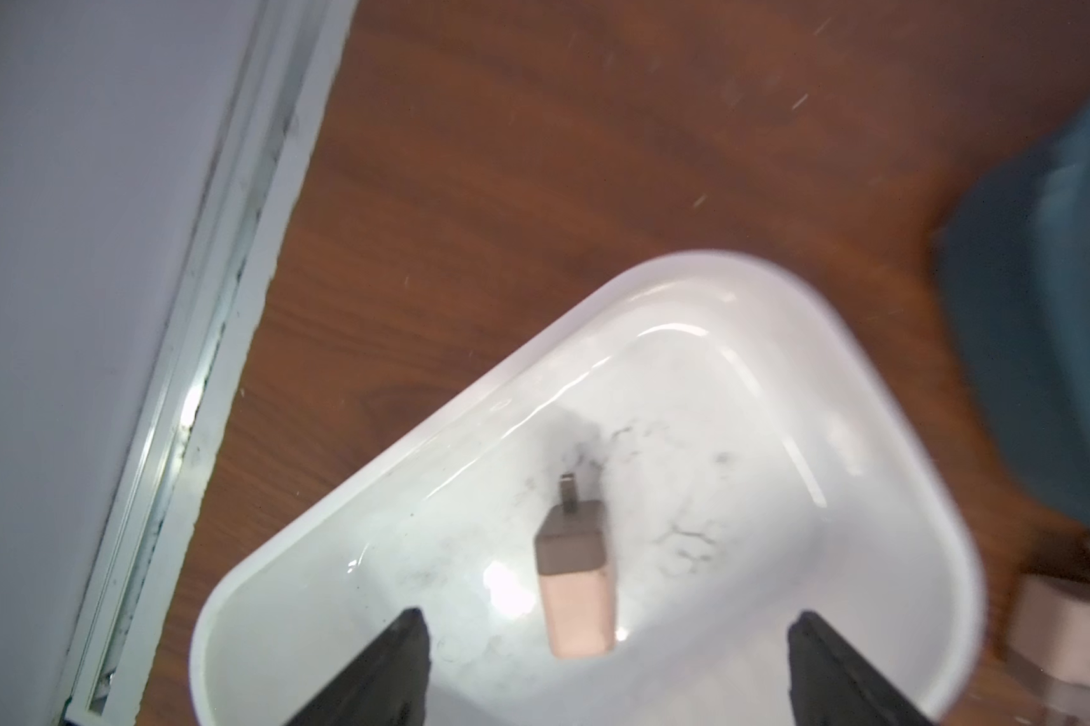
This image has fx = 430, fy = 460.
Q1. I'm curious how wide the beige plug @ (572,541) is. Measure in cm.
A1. ~3 centimeters.

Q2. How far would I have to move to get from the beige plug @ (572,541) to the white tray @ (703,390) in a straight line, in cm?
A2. ~8 centimeters.

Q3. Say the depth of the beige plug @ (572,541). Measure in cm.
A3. ~16 centimeters.

